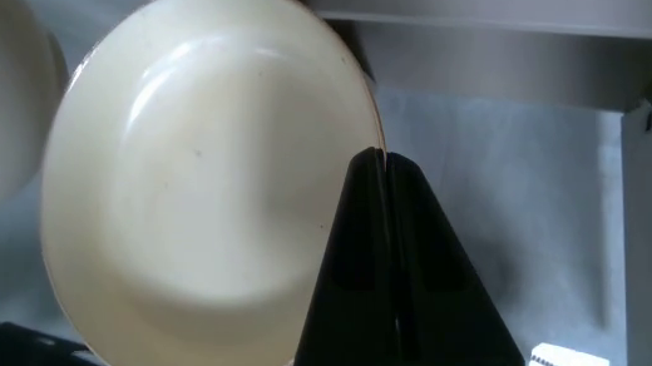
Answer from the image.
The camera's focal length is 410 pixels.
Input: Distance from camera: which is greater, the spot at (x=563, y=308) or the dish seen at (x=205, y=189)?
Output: The spot at (x=563, y=308)
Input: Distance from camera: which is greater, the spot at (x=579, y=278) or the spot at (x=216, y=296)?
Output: The spot at (x=579, y=278)
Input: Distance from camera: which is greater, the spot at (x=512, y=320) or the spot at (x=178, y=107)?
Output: The spot at (x=512, y=320)
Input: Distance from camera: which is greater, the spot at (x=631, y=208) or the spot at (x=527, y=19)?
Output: The spot at (x=631, y=208)
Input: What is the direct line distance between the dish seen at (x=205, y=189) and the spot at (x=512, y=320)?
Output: 75.2 cm
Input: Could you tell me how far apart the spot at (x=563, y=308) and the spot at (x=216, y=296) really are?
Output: 75.7 cm
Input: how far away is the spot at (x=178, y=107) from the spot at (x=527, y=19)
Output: 33.1 cm
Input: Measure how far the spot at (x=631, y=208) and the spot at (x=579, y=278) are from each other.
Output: 22.1 cm
